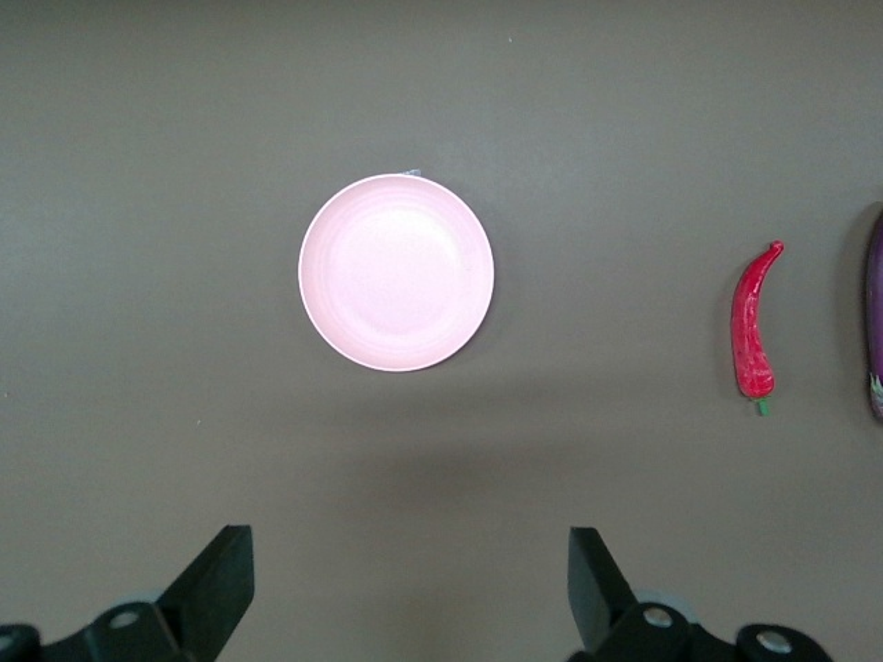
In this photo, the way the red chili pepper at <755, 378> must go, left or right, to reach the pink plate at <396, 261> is left.
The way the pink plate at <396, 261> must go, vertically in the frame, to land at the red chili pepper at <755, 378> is down.
